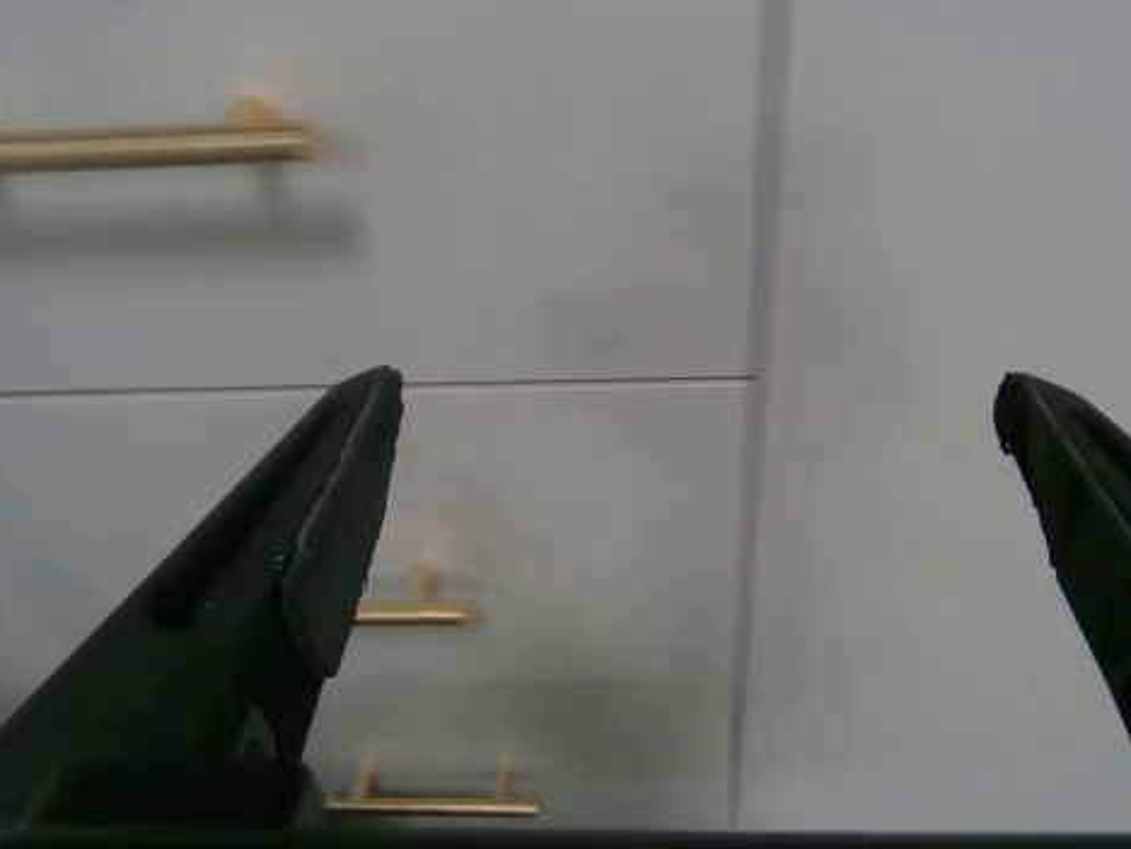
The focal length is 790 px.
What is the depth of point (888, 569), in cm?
41.6
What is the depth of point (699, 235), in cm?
27.5
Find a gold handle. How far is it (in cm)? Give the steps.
Location: (421, 610)
Opposite edges: (416, 564), (416, 625)
Apparent size = 625 − 564 = 61 px
Real size ≈ 3.2 cm
Distance from the camera = focal length × real size ÷ apparent size = 790 × 3.2 ÷ 61 = 41.4 cm
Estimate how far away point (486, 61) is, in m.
0.233
